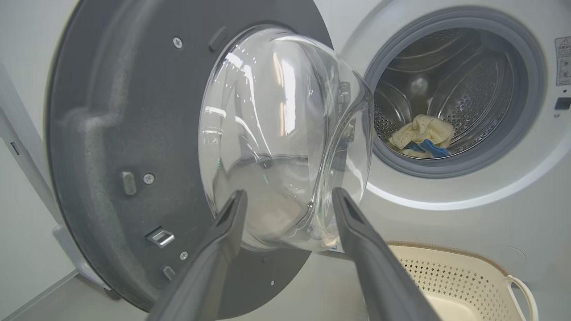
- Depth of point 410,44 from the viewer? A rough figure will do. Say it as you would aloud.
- four hundred one millimetres
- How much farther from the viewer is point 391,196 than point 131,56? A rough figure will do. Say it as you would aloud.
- four hundred fourteen millimetres
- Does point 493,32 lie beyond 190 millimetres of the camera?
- yes
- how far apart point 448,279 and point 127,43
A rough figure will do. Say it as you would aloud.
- six hundred seventy-six millimetres
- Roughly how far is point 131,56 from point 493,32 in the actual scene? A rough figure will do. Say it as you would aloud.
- five hundred twenty-six millimetres
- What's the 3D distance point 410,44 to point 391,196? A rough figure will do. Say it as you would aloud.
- three hundred thirty-three millimetres
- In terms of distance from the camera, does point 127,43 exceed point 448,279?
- no
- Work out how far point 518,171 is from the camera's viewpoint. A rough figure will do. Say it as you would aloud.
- four hundred twelve millimetres
